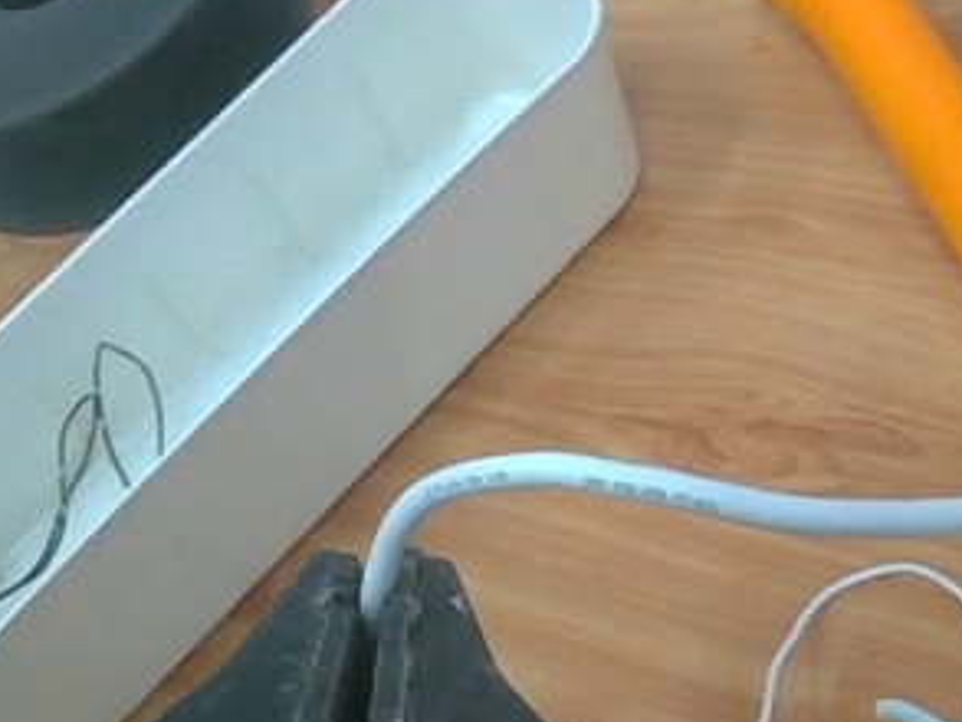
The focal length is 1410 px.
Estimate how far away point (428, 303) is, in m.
0.463
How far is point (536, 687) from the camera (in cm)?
42.9
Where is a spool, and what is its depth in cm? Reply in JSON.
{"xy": [87, 1], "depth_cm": 58.9}
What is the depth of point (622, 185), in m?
0.500
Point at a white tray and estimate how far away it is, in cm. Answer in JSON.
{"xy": [366, 297], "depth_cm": 44.2}
